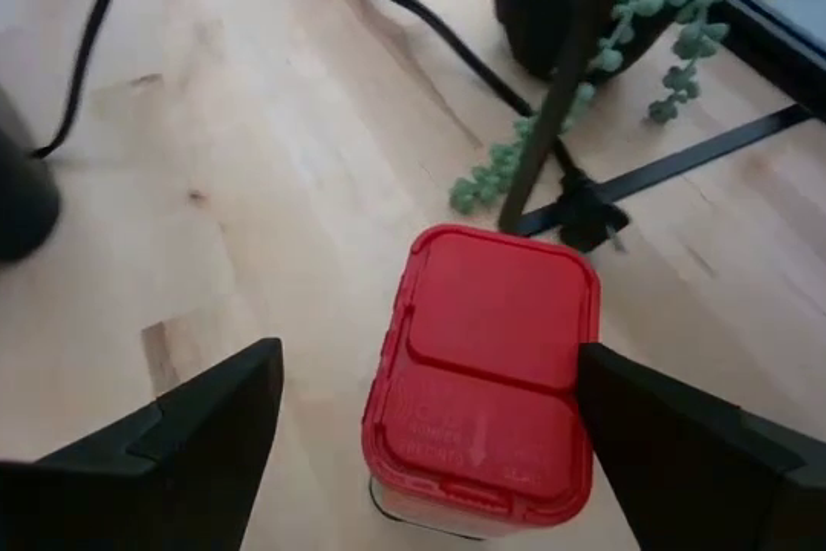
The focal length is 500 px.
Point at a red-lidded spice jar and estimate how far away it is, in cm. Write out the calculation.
Position in the image: (482, 368)
Opposite edges: (375, 377), (576, 386)
Span in the image = sqrt((576 - 375)**2 + (386 - 377)**2) = 201 px
Real span ~ 4.2 cm
Depth = focal length * real span / span in the image = 500 * 4.2 / 201 = 10.4 cm
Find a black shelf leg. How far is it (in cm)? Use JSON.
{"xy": [551, 140], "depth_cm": 17.1}
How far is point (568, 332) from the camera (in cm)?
10.8
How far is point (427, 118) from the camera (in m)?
0.25
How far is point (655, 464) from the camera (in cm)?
8.0
